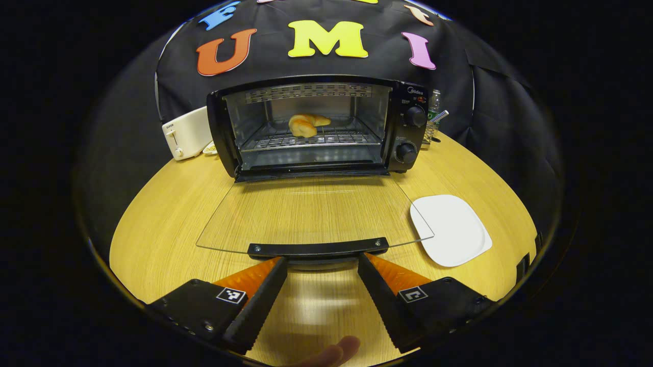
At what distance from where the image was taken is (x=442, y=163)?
1.115ft

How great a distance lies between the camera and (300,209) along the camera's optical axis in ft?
0.769

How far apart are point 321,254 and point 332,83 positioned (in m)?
0.229

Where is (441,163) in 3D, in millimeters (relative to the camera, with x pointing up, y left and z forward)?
(70, -304, 336)

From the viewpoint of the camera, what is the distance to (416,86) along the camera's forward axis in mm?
162

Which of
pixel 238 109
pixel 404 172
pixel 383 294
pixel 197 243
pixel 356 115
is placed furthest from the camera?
pixel 356 115

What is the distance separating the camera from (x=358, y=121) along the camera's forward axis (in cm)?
36.6

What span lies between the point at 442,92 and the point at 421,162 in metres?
0.678

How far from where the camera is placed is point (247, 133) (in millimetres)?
272

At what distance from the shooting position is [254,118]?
0.990 ft

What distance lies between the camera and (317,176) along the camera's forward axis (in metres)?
0.272

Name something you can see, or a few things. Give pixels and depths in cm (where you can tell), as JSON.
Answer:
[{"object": "white square plate", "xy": [450, 230], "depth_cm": 17.7}, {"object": "black countertop electric oven", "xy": [318, 128]}, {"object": "round pale wooden table", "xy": [168, 214]}]

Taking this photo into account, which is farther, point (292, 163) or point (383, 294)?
point (292, 163)

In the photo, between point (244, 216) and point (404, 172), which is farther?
point (404, 172)

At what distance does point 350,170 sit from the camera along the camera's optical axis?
0.272 metres

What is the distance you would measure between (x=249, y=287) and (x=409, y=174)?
0.332m

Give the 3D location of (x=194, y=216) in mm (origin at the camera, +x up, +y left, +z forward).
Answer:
(-57, 227, 216)
